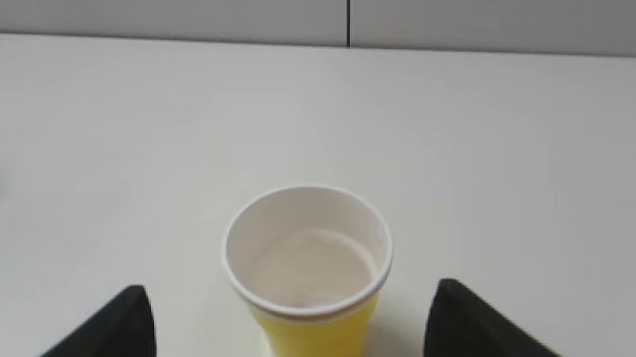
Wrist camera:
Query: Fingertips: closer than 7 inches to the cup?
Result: yes
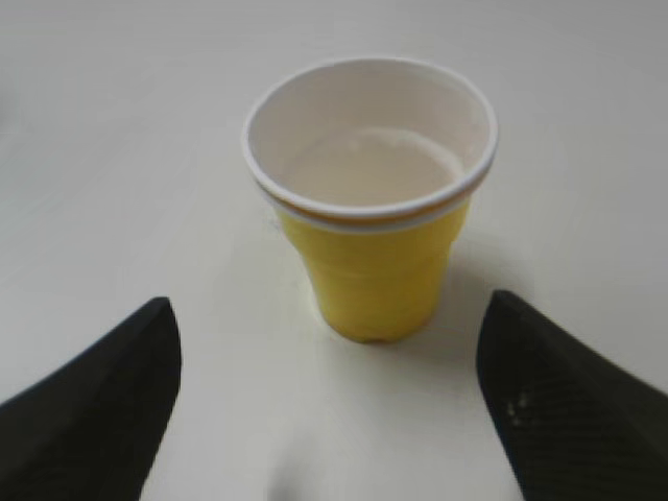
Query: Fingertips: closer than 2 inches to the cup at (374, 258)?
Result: yes
